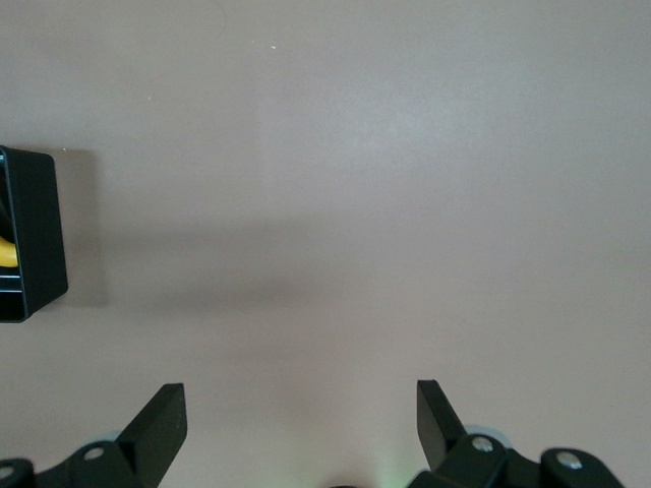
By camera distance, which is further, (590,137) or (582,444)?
(582,444)

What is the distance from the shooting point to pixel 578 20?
548mm

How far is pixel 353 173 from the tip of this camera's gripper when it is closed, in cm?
46.7

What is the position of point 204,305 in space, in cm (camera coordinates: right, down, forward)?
(-20.2, 9.8, 64.4)

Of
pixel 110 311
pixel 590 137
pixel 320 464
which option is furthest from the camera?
pixel 320 464

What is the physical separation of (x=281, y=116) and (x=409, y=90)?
0.191m

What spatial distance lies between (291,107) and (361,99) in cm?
10.4

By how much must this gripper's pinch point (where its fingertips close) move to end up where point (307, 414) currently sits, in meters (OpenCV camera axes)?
(-0.024, 0.232, 0.514)

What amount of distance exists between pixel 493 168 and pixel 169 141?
0.492 meters

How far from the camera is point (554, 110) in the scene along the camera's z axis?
0.571 m

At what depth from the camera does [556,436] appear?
67.1 cm

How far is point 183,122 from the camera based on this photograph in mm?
589

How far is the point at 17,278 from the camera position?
60.5 cm

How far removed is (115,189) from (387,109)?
0.435 m

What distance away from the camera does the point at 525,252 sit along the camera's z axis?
0.613m

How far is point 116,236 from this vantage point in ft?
2.054

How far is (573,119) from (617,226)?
180 mm

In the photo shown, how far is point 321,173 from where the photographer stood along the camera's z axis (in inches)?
23.54

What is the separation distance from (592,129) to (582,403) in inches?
17.60

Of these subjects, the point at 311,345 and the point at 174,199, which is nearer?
the point at 174,199

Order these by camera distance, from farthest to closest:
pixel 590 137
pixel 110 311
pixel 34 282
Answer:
pixel 110 311
pixel 590 137
pixel 34 282

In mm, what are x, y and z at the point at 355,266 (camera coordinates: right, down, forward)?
(43, 34, 624)

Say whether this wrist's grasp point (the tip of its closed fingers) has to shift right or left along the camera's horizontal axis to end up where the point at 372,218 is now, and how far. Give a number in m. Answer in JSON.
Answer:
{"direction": "right", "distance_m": 0.080}

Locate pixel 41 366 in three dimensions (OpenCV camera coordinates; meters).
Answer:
(-0.496, 0.209, 0.674)

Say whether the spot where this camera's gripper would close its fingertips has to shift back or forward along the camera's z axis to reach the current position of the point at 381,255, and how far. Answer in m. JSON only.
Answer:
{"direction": "forward", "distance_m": 0.456}

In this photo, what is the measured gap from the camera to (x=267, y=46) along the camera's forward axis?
56.6 cm
